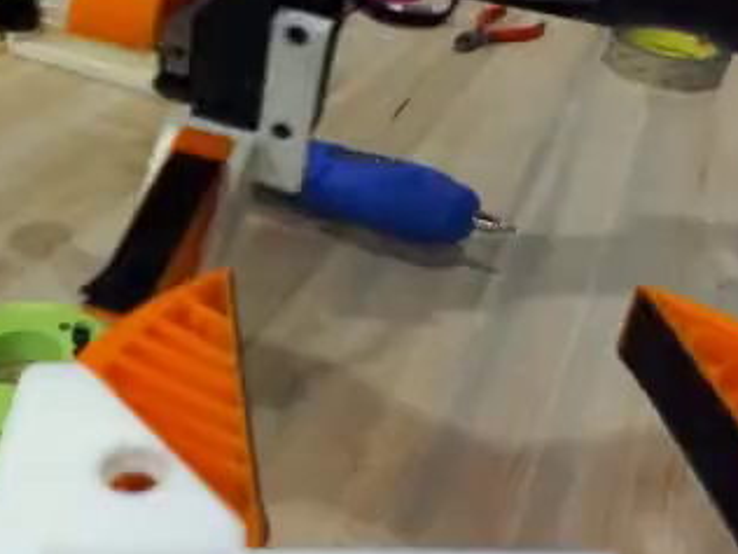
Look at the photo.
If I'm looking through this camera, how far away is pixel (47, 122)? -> It's 0.601 m away.
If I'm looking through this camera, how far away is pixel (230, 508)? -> It's 0.124 m away.
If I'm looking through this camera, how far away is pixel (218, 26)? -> It's 0.273 m away.
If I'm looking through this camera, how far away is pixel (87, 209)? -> It's 0.514 m away.
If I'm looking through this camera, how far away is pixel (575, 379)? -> It's 0.452 m away.
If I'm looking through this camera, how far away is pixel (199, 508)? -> It's 0.121 m away.
